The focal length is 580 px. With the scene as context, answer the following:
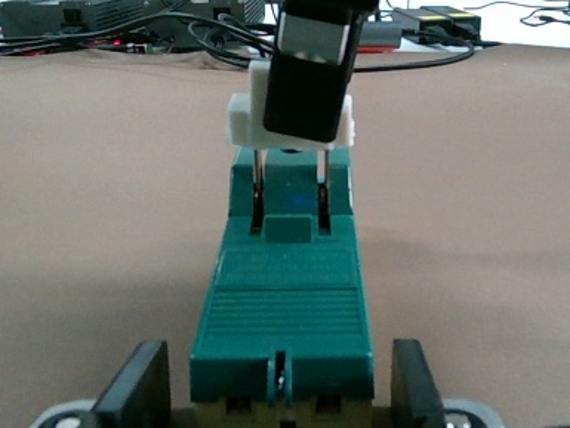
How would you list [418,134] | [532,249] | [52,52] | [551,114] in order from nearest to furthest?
[532,249], [418,134], [551,114], [52,52]

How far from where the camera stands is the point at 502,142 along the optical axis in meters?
0.34

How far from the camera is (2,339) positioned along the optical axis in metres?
0.19

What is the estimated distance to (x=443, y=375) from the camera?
0.548ft

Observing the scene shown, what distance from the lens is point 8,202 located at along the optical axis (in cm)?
29.4

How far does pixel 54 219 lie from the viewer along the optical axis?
0.27 m

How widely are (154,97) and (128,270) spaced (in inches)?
10.72

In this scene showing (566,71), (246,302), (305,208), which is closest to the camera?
(246,302)

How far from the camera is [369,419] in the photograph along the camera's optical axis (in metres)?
0.14

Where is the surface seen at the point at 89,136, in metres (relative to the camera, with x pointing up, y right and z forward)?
(0.051, -0.128, 0.383)

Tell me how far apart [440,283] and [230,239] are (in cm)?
8.1

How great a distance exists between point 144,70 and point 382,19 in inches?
12.99

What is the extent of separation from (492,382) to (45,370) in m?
0.13

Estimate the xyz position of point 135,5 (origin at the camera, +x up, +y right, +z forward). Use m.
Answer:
(0.265, -0.189, 0.723)

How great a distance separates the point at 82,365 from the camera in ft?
0.59

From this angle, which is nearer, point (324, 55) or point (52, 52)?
point (324, 55)

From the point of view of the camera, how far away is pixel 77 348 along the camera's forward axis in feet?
0.62

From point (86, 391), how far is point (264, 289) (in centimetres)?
6.0

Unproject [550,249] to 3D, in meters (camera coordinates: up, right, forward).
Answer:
(-0.014, 0.107, 0.226)

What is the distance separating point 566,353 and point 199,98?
0.35 meters

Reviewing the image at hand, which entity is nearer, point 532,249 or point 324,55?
point 324,55

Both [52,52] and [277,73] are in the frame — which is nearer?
[277,73]

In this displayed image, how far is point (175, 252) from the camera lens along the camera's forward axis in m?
0.24
